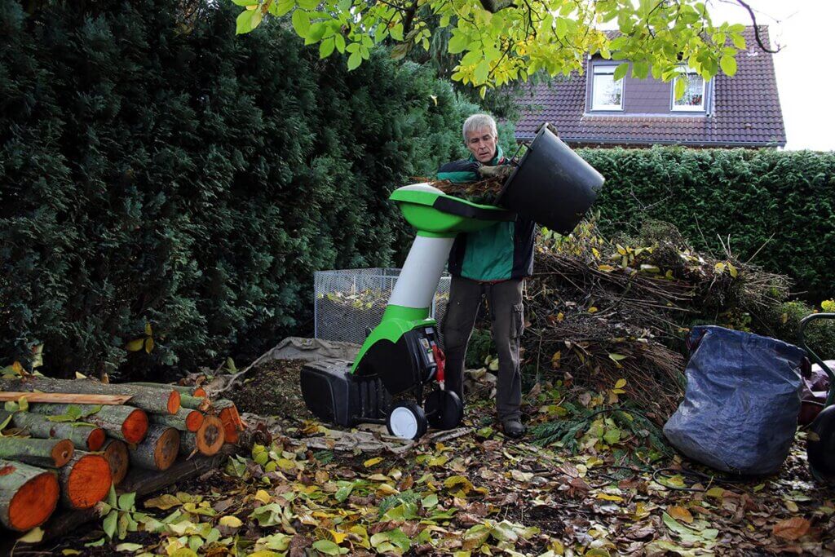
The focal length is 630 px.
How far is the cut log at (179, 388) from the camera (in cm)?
296.3
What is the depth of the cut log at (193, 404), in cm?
276.0
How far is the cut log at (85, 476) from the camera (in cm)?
218.2
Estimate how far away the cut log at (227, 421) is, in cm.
289.3
